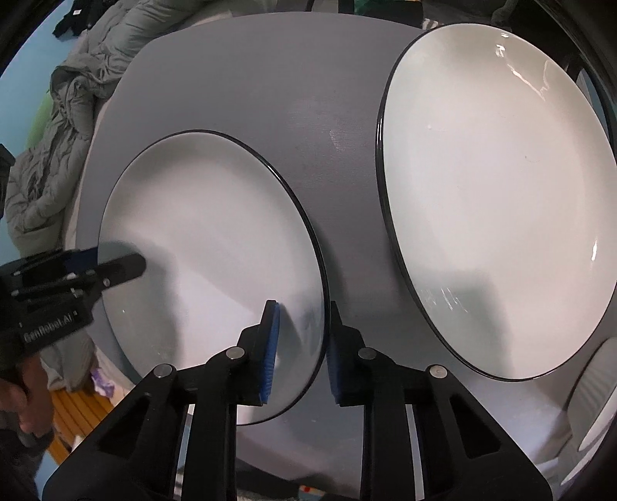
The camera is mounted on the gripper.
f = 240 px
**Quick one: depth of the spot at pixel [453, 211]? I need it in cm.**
9.9 cm.

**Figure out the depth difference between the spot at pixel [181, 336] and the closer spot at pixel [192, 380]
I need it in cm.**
8.5 cm.

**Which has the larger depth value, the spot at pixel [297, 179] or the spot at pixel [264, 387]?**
The spot at pixel [297, 179].

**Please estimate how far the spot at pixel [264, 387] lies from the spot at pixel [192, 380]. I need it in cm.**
2.5 cm.

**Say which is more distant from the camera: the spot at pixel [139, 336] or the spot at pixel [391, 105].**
The spot at pixel [139, 336].

